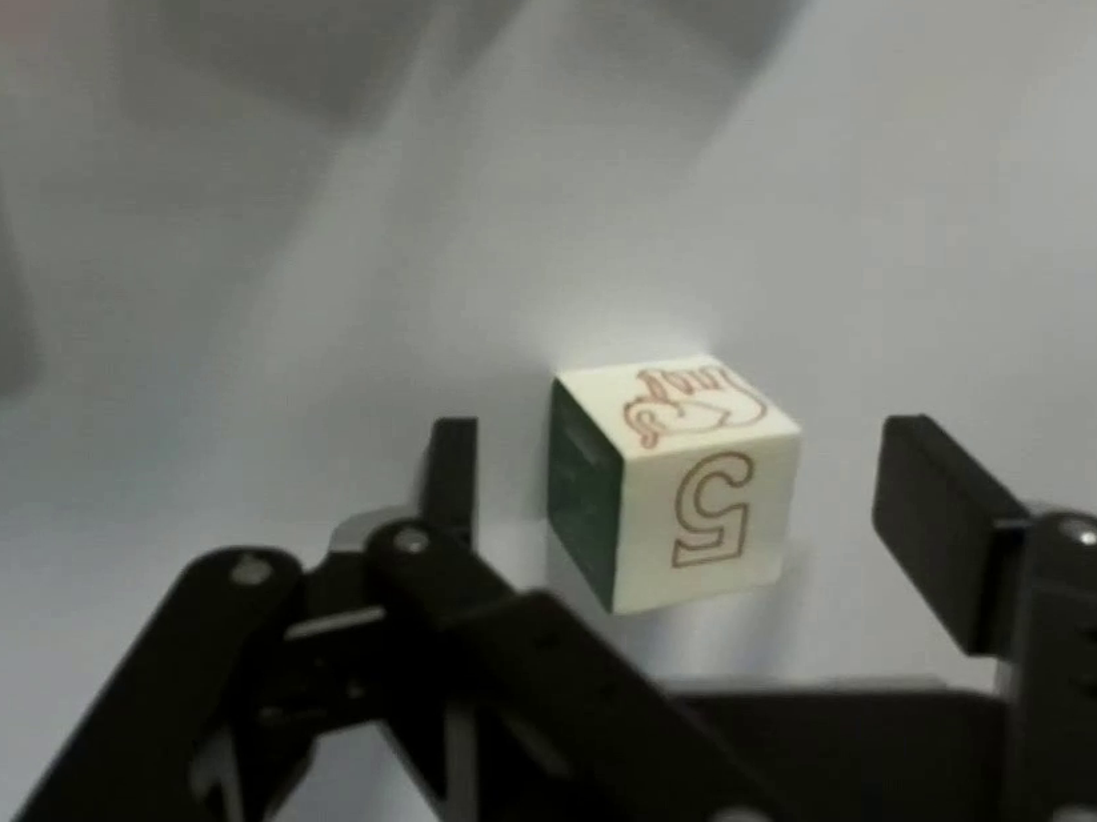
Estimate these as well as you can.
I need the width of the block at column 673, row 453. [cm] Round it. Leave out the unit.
4
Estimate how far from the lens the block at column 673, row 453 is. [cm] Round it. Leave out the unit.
14
